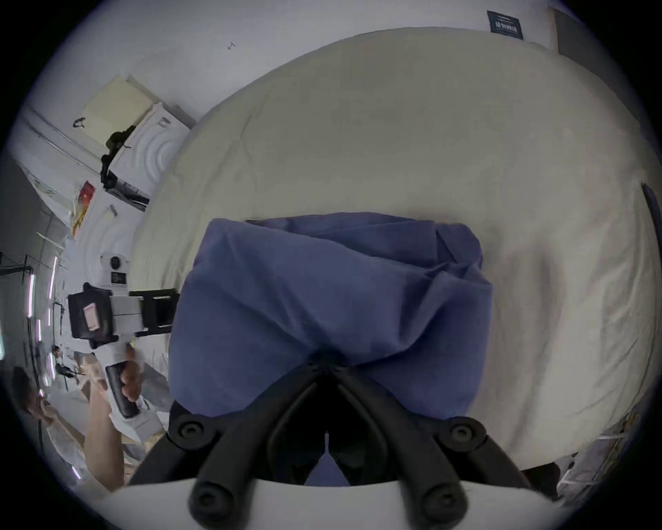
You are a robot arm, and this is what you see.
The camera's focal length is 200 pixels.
**depth of point (360,222)
Report lengths in millimetres.**
~137 millimetres

**What distance separates point (301,184) from the camera, in millimetres?**
~176 millimetres

**Could you figure out which of point (304,190) and point (411,233) is farther away?**
point (304,190)

**Farther one, point (203,133) or point (335,100)?**
point (203,133)

**depth of point (395,159)
Report lengths in millimetres.**
~142 millimetres

